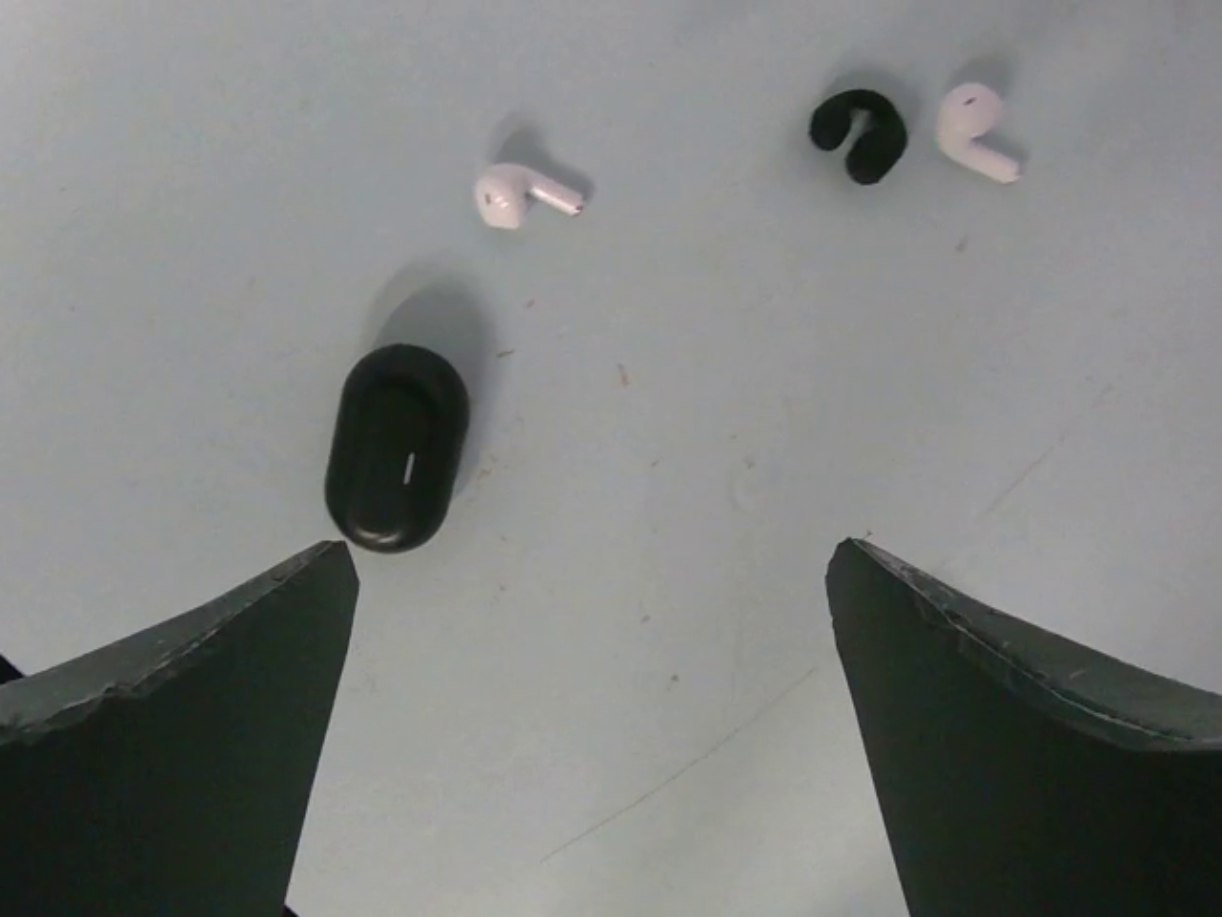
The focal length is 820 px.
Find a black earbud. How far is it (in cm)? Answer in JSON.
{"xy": [881, 142], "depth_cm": 22.6}
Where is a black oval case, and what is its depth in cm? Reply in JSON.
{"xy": [403, 402], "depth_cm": 24.5}
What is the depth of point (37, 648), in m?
0.302
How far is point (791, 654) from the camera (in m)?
0.282
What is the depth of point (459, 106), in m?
0.240
